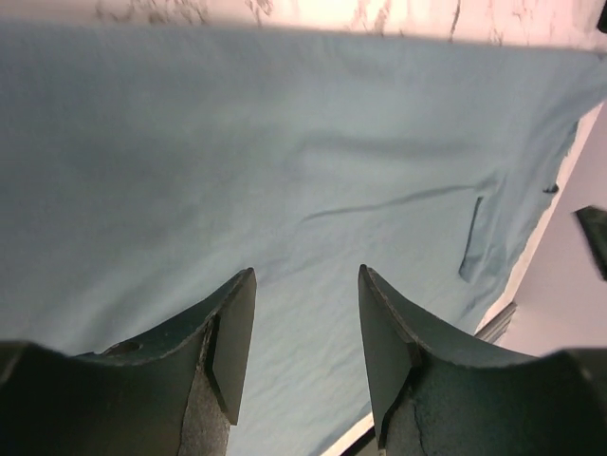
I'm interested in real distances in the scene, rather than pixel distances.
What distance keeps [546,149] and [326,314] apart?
0.372 metres

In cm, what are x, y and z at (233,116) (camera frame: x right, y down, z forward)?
(-3.1, -4.7, 15.6)

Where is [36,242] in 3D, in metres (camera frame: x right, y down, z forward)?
(-0.093, 0.004, 0.125)

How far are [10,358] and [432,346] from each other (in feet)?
0.217

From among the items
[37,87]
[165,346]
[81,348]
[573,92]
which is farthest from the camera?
[573,92]

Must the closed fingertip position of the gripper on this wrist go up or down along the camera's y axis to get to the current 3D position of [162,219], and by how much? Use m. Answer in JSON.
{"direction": "up", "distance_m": 0.023}

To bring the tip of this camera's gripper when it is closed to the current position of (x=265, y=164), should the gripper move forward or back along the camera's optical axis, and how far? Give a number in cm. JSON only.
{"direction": "forward", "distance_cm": 2.8}

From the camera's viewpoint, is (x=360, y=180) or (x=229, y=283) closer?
(x=229, y=283)

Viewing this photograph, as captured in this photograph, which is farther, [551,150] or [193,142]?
[551,150]

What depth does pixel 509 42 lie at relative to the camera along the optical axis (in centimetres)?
29.1

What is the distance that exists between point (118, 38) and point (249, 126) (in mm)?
60

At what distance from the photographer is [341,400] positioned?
0.359m

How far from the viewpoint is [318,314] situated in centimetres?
26.2

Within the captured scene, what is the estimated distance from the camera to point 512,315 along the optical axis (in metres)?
0.825

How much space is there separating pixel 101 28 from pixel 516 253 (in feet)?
2.042

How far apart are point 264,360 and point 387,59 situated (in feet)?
0.644

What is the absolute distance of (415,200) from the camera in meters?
0.287

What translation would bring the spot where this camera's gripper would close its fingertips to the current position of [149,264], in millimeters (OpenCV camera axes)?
(-66, -4, 8)

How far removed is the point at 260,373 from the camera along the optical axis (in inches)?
9.63

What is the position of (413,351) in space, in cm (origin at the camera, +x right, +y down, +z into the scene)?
(2.0, 2.4, 7.2)

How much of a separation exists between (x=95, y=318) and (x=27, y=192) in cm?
5.9

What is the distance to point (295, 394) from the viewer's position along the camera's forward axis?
0.290m

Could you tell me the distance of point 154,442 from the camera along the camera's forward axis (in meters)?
0.060

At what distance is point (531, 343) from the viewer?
2.690ft

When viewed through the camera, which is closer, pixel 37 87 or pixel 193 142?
pixel 37 87

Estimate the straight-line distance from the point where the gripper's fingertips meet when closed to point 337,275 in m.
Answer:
0.109

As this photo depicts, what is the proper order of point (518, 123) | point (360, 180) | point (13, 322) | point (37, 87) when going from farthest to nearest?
1. point (518, 123)
2. point (360, 180)
3. point (13, 322)
4. point (37, 87)
